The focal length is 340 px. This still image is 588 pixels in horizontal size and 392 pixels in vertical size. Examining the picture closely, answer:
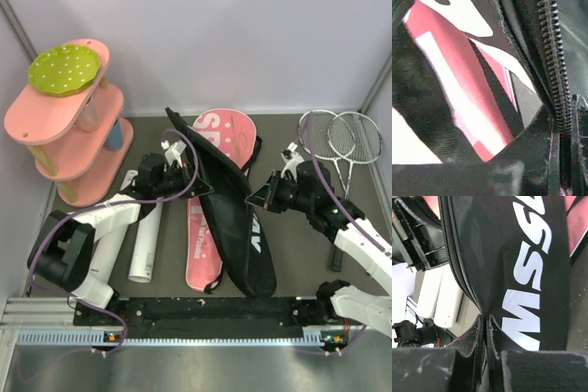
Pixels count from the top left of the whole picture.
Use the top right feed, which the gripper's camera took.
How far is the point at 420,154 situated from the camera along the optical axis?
25.4 cm

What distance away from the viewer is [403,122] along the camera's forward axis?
0.798ft

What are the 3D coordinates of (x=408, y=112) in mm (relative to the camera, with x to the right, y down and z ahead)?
(-50, 8, 235)

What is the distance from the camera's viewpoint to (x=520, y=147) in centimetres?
9.2

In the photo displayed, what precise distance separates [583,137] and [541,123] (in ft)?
0.059

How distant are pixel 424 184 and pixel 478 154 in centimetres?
23.5

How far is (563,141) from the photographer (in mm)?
98

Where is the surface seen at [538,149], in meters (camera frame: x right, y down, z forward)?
(0.013, 0.013, 0.091)

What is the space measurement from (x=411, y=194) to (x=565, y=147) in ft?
0.220

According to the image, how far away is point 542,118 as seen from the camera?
0.116 meters

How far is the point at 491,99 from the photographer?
0.274 m

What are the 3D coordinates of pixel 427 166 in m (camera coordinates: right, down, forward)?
(-0.006, 0.007, 0.038)

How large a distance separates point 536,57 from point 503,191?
0.227 ft

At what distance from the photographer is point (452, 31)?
245 millimetres

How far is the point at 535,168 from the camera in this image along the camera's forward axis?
3.05 inches

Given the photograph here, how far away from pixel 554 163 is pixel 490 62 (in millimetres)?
191

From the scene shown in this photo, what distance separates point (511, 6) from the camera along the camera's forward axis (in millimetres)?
93

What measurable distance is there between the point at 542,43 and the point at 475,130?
178mm
